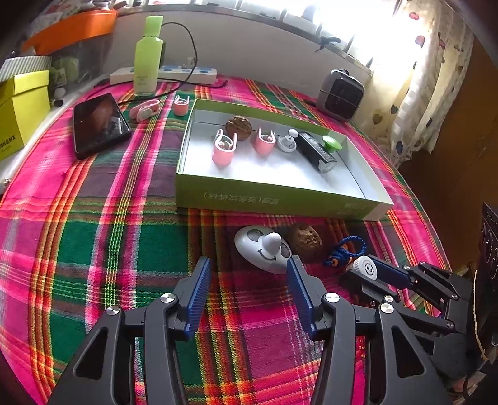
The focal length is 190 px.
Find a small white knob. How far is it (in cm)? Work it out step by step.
Pixel: (272, 241)
Edge pixels: (267, 251), (276, 233)
Apparent span = √((276 − 267)² + (251 − 233)²) = 20 px
Real span ≈ 1.3 cm
Depth = focal length × real span / apparent span = 190 × 1.3 / 20 = 12.3 cm
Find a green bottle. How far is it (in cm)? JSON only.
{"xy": [142, 66], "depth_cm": 21.2}
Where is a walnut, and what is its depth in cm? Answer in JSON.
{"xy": [239, 125], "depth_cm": 20.5}
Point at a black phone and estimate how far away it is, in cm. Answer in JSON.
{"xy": [101, 125], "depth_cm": 16.8}
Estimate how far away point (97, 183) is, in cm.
13.5
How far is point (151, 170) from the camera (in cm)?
16.1
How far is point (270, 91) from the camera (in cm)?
42.2
